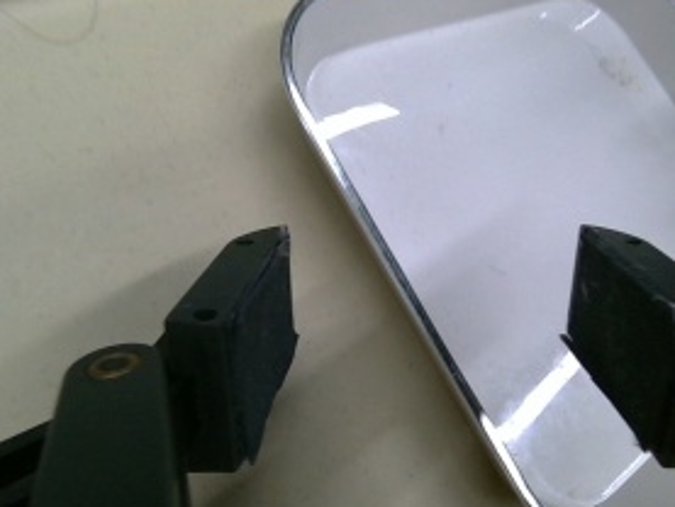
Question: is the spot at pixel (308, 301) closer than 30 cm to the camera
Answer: Yes.

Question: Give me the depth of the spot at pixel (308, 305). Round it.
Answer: 12 cm.

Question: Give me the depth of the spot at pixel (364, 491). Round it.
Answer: 11 cm.

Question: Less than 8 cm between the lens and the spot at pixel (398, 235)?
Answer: No.

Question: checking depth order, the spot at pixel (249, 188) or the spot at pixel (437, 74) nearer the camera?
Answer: The spot at pixel (249, 188).

